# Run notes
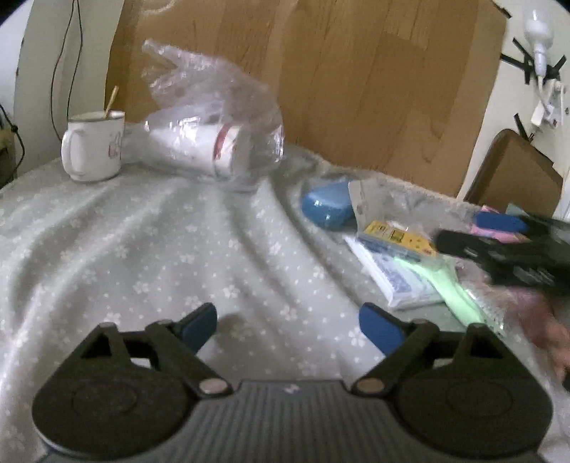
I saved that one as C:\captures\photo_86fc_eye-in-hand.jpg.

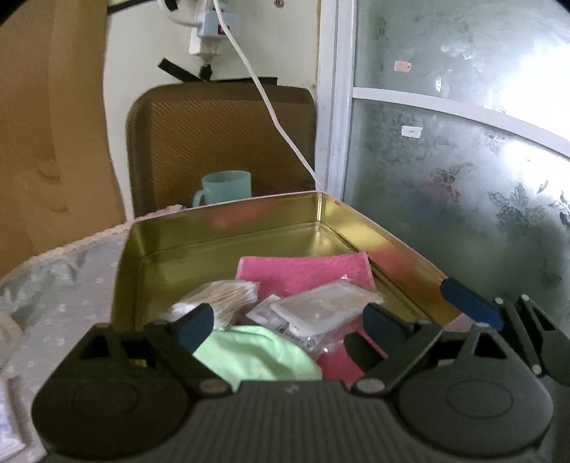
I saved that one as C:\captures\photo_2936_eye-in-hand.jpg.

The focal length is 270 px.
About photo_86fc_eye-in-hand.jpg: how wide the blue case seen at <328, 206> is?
5.5 centimeters
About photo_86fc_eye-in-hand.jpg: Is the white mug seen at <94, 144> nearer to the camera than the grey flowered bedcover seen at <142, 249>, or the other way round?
The grey flowered bedcover
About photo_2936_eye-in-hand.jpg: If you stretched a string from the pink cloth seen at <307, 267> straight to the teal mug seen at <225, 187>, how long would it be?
17.0 centimeters
